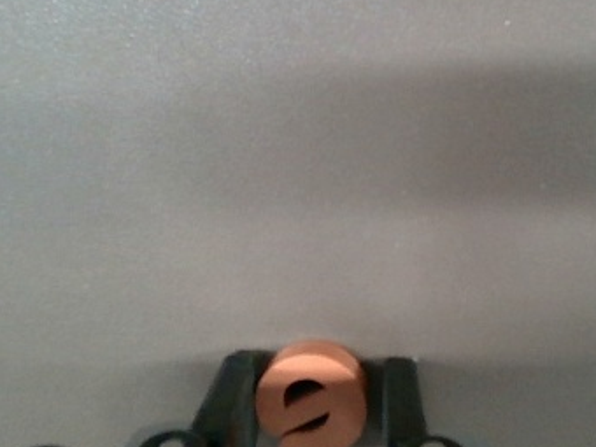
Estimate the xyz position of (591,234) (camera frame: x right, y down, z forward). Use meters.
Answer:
(0.064, 0.002, 0.143)

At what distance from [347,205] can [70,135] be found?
6.4cm

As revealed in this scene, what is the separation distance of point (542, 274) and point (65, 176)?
4.31 inches

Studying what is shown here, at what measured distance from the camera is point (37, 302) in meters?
0.169

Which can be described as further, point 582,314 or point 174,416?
point 174,416

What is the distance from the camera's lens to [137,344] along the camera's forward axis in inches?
6.57

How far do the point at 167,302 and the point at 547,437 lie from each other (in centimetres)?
9.3

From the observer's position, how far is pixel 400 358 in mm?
156

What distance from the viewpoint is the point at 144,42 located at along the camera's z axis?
149mm

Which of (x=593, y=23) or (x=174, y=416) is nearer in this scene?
(x=593, y=23)

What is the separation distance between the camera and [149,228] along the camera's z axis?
0.523ft

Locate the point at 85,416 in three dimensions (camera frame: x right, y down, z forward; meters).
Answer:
(-0.051, 0.046, 0.174)

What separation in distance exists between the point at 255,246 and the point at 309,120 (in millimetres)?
31

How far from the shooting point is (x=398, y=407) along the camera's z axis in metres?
0.137

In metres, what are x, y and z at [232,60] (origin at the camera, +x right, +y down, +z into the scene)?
(-0.014, -0.036, 0.147)

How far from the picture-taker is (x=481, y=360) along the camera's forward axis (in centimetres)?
15.4

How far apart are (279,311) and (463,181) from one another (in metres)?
0.051

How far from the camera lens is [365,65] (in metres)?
0.142

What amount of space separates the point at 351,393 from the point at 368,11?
0.082 meters

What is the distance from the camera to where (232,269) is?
0.520 ft
